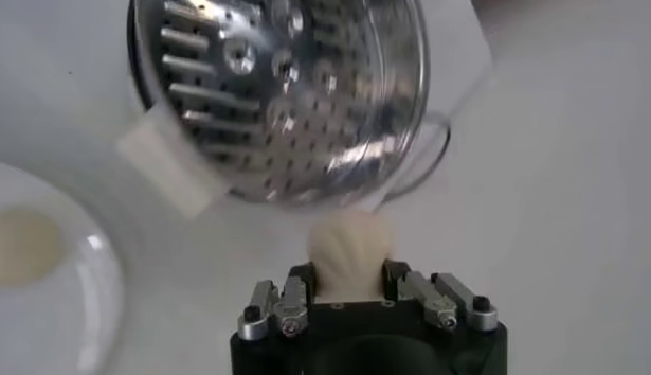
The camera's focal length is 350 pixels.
the point at (357, 34) further than 30 cm from cam
(yes/no)
Answer: Yes.
The point at (325, 45) and the point at (129, 354): distance?
Answer: Roughly 45.9 cm.
How far is the point at (129, 354) from me, looking through this camera?
Answer: Roughly 45.1 cm.
Based on this photo, what's the distance between the point at (357, 34) and the point at (74, 70)?
Answer: Roughly 32.8 cm.
Say the depth of the point at (325, 45).
Answer: Roughly 40.3 cm.
